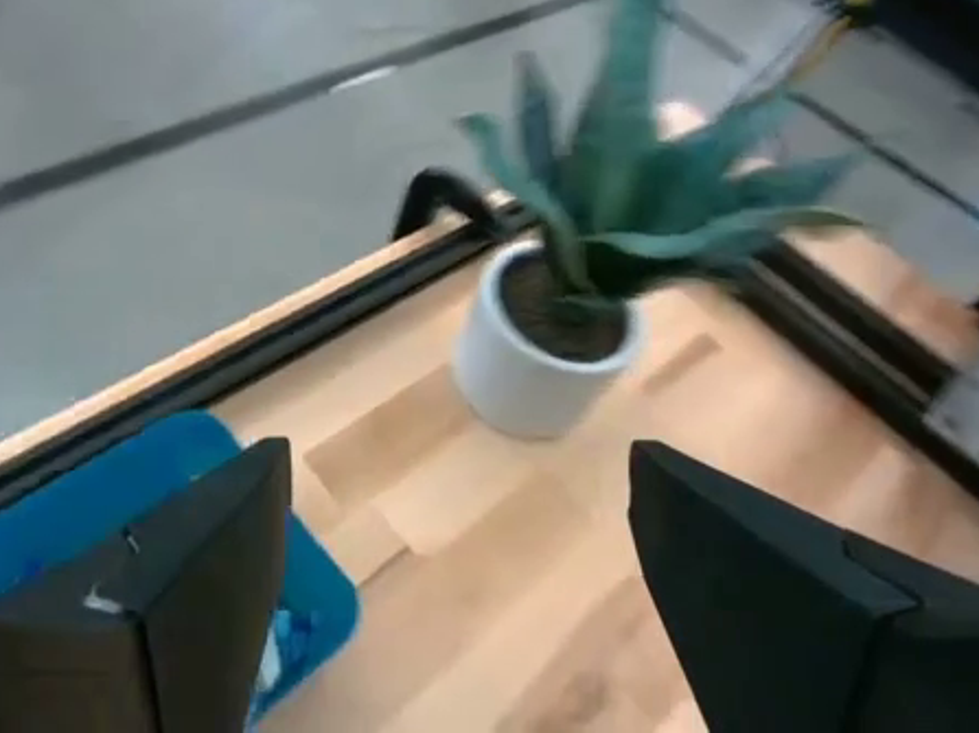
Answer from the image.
The approach depth from the fingertips to the plant at [566, 296] is about 26.2 cm.
Relative to the jaws, the side-to-side position of the plant at [566, 296] is 7.8 cm right.
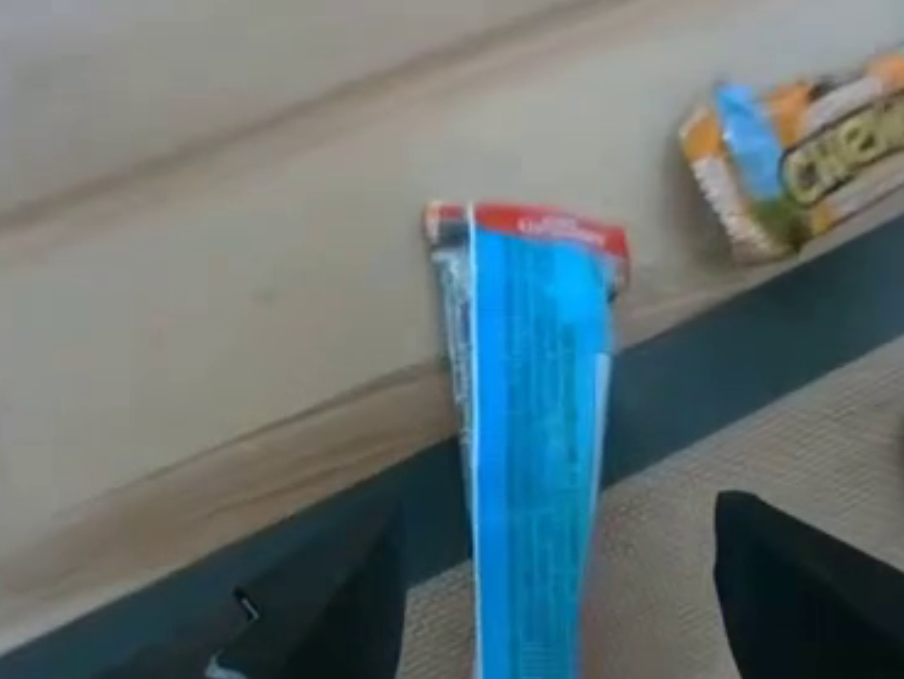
The approach depth from the fingertips to the bright blue bar at [540, 501] is about 2.7 cm.
